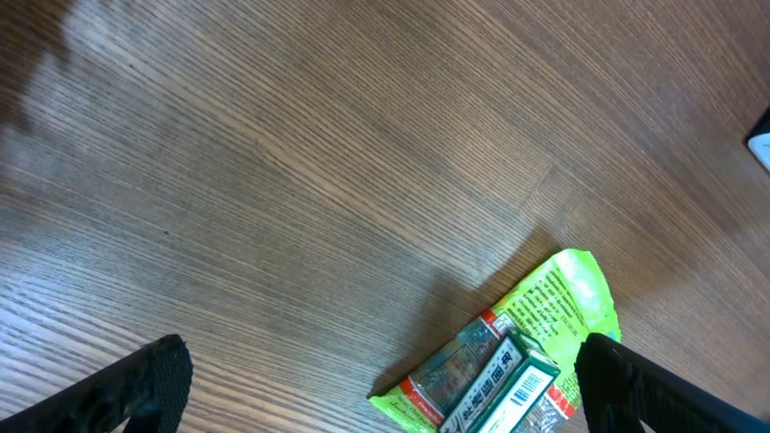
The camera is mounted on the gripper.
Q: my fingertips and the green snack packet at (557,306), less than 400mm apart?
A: yes
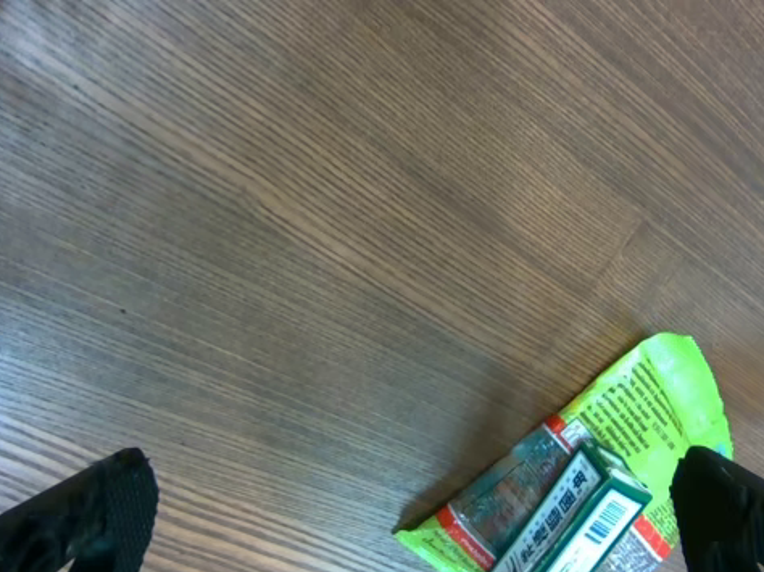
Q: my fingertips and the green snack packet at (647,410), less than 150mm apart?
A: no
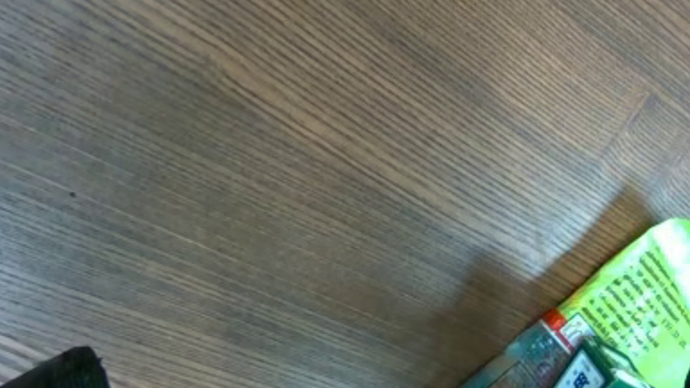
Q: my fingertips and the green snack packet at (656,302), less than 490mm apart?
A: yes
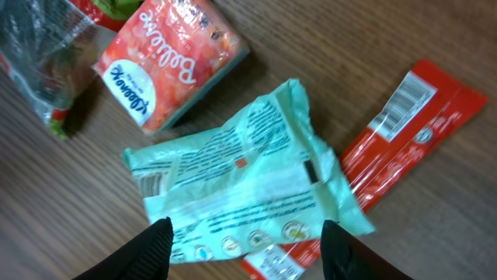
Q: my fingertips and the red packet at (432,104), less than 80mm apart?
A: no
